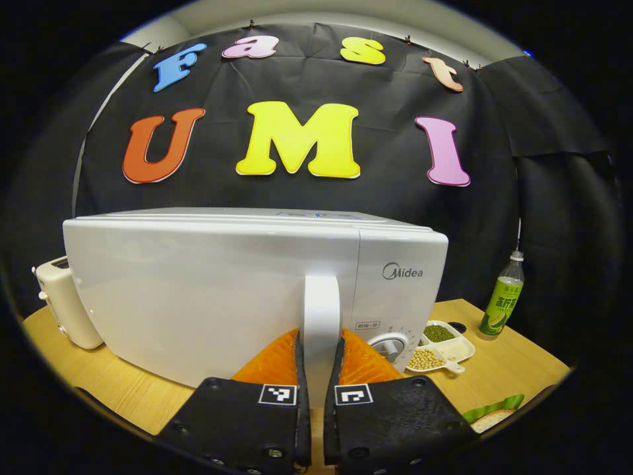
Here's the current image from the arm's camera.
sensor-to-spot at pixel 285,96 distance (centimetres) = 49.7
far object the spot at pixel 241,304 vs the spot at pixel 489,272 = spot at pixel 489,272
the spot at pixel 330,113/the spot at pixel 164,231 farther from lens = spot at pixel 330,113
